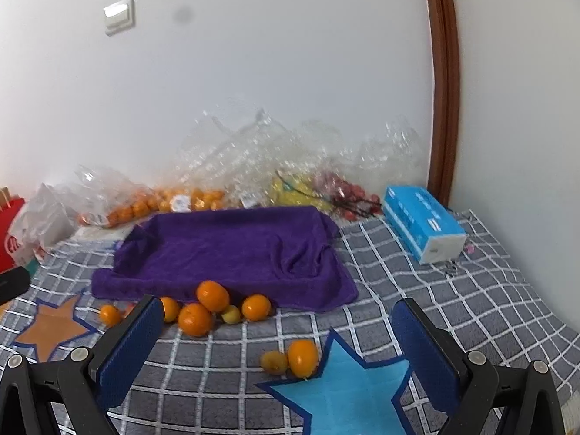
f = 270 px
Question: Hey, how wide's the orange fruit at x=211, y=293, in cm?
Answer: 4.2 cm

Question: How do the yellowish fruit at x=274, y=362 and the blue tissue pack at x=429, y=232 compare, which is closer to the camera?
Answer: The yellowish fruit

